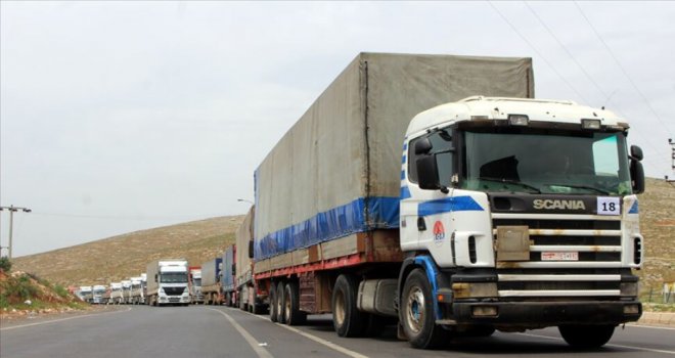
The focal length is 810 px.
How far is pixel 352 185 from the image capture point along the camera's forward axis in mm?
12625

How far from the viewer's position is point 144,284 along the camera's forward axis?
71.7 metres

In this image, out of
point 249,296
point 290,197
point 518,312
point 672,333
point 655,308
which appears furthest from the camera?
point 249,296

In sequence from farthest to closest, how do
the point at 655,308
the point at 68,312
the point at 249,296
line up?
the point at 68,312 > the point at 249,296 > the point at 655,308

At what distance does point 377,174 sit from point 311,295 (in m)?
4.45

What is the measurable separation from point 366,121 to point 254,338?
4.78 meters

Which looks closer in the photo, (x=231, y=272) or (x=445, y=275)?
(x=445, y=275)

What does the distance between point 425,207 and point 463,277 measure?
1254 millimetres

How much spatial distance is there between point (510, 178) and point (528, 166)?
0.29m

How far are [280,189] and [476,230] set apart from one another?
1077 centimetres

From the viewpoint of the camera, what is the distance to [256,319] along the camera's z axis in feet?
76.9

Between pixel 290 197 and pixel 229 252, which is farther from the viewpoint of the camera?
pixel 229 252

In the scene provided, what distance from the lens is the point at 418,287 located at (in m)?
10.3

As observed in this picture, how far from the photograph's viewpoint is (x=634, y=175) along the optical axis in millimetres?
9930

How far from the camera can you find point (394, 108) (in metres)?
12.2

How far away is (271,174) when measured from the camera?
838 inches

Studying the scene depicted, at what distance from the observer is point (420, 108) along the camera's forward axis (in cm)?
1219

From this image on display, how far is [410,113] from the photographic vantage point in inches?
481

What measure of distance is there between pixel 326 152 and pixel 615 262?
620 cm

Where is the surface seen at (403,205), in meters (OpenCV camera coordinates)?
(0.90, 0.36, 11.02)

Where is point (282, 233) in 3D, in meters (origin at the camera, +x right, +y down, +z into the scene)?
(-1.30, 1.30, 19.17)

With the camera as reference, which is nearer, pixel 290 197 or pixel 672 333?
pixel 672 333

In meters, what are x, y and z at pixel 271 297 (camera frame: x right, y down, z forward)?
(-1.72, 3.09, 21.05)
